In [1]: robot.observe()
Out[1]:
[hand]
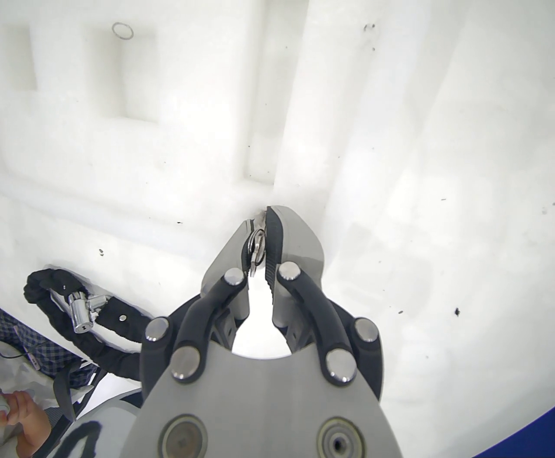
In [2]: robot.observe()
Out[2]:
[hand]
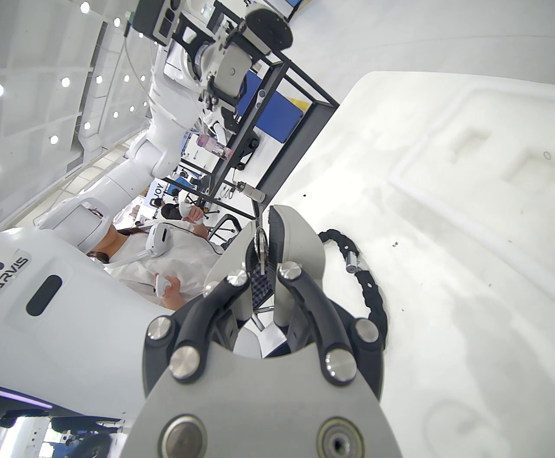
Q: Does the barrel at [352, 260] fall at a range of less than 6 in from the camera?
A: No
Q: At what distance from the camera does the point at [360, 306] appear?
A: 14.2 in
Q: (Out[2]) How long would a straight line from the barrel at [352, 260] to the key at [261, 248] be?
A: 11.9 in
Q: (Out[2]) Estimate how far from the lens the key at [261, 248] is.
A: 4.3 in
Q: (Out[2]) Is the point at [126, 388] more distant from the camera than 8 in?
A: Yes
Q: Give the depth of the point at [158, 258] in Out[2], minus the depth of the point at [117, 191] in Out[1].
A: 29.1 in
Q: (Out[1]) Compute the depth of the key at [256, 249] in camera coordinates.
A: 4.3 in
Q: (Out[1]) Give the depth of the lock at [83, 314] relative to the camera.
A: 8.8 in
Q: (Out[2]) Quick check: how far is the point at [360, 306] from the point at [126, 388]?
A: 16.5 in
